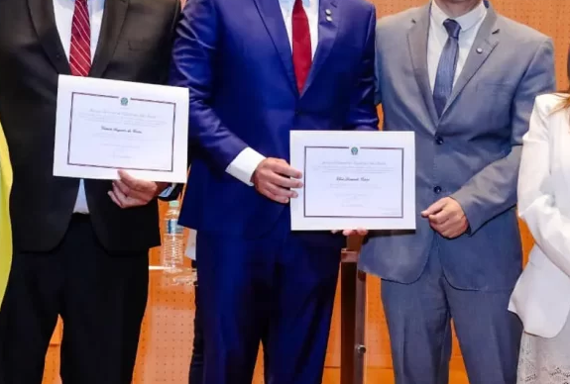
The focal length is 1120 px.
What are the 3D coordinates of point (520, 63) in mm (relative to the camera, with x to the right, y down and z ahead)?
(739, -402, 3497)

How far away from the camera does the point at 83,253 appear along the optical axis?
10.5ft

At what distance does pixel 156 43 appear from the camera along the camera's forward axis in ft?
10.9

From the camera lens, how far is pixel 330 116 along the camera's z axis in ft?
11.2

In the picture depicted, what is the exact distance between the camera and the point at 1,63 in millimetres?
3207

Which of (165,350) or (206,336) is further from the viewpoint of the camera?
(165,350)

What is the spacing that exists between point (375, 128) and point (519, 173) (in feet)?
1.55

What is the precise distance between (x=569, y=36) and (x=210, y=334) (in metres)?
4.86

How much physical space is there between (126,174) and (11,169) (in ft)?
1.14

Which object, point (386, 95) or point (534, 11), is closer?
point (386, 95)

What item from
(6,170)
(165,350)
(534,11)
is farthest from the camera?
(534,11)

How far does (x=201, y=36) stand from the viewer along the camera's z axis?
10.9 feet

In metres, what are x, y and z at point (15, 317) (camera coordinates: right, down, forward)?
(-0.76, 0.36, 3.17)

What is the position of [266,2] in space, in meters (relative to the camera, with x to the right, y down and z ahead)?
(-0.06, -0.57, 3.39)

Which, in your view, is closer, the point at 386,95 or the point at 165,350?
the point at 386,95

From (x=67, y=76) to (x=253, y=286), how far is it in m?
0.82

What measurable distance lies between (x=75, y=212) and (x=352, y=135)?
0.83m

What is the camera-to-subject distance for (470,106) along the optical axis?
3444 millimetres

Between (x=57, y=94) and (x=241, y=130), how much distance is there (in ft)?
1.85

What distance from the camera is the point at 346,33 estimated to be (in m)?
3.42

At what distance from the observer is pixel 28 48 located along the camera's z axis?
10.5 feet

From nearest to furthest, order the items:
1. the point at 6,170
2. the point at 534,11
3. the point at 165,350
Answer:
1. the point at 6,170
2. the point at 165,350
3. the point at 534,11

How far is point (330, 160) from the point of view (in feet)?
10.7
